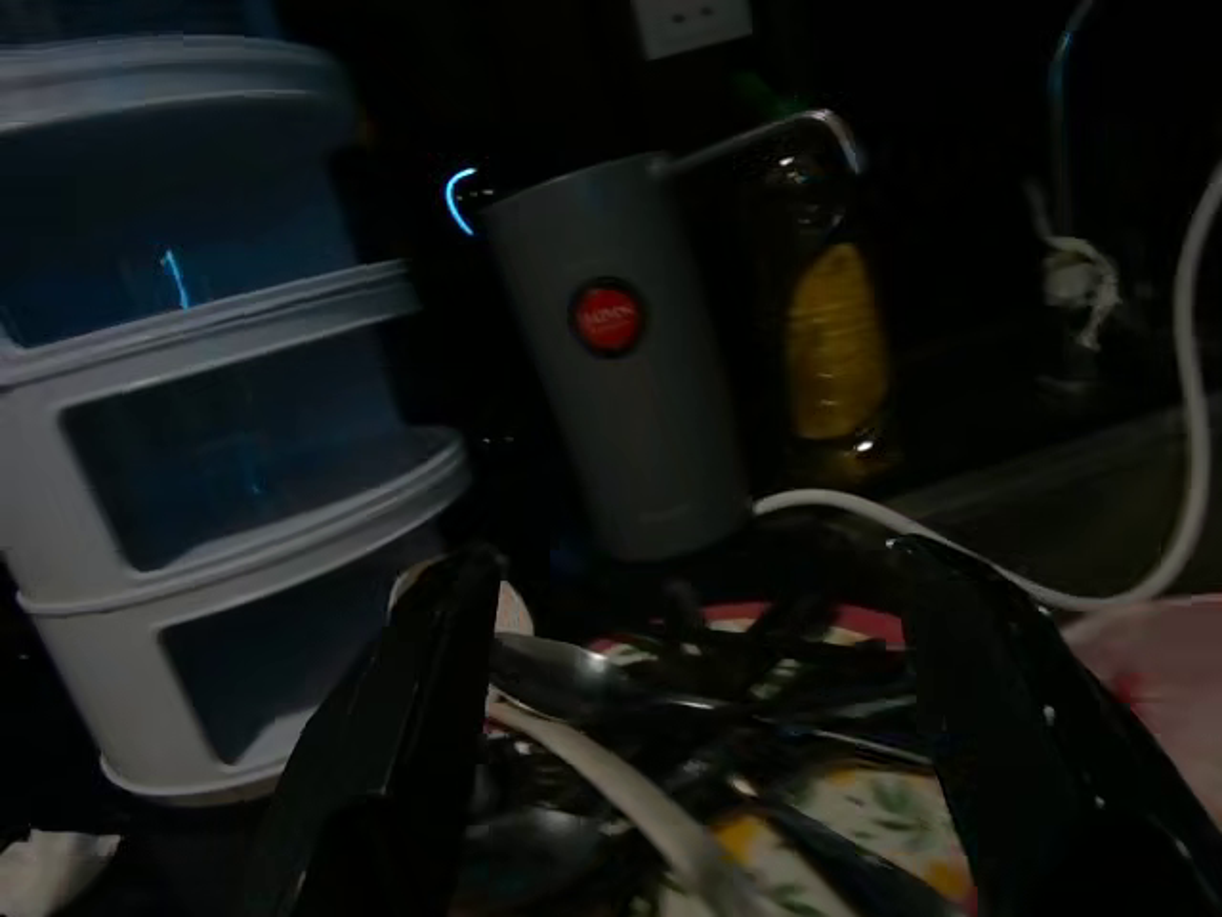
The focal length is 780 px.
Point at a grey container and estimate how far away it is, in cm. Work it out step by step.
Pixel: (592, 249)
Endpoints: (571, 174), (677, 555)
Span in the image = √((677 − 571)² + (555 − 174)²) = 395 px
Physical span ≈ 23.6 cm
Depth = focal length × physical span ÷ span in the image = 780 × 23.6 ÷ 395 = 46.6 cm
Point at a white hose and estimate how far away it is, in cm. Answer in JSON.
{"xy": [1194, 383], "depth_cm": 55.0}
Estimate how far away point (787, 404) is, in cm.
56.8
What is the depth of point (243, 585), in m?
0.337
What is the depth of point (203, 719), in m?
0.347
